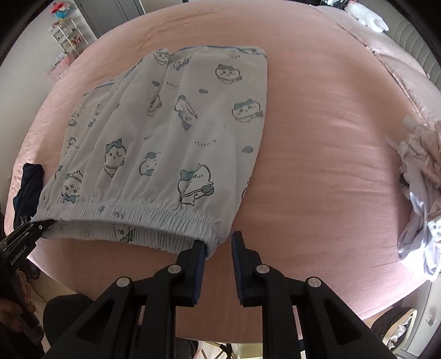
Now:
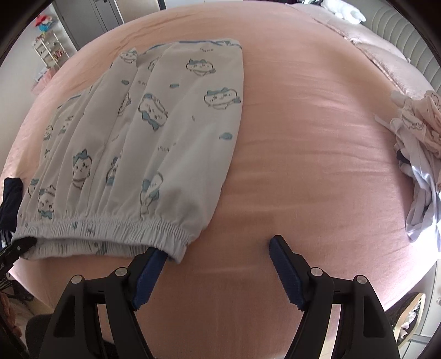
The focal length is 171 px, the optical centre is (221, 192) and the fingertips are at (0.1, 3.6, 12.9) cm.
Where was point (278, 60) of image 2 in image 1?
[301, 72]
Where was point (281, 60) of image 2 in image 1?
[304, 73]
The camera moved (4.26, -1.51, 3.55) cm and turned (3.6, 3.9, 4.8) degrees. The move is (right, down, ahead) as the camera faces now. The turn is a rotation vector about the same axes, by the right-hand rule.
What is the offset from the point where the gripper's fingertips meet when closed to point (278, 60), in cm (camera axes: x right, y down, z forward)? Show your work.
Match in image 1: (301, 72)
Lens distortion: too large to triangulate
Depth ≈ 19.1 cm
Right of the camera ≈ 8.7 cm
Down from the camera ≈ -20.2 cm
Offset = (right, down, depth) - fingertips = (8.7, -20.2, 19.1) - (0.1, 3.6, 12.9) = (8.6, -23.8, 6.2) cm
Between the fingers? no
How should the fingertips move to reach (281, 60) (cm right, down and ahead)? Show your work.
Match in image 1: (304, 73)
Lens distortion: too large to triangulate
Depth ≈ 19.0 cm
Right of the camera ≈ 9.1 cm
Down from the camera ≈ -20.1 cm
Offset = (right, down, depth) - fingertips = (9.1, -20.1, 19.0) - (0.1, 3.6, 12.9) = (9.0, -23.7, 6.1) cm
Between the fingers? no
